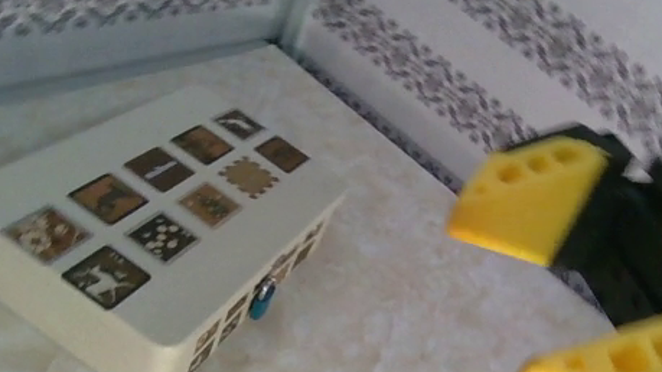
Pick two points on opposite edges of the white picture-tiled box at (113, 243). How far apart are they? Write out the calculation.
Physical size ≈ 25.0 cm
Edges: (34, 324), (243, 112)
Size in the image = √((243 - 34)² + (324 - 112)²) = 298 px
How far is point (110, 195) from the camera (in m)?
0.406
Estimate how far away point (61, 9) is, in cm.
55.9
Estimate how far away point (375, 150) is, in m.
0.734
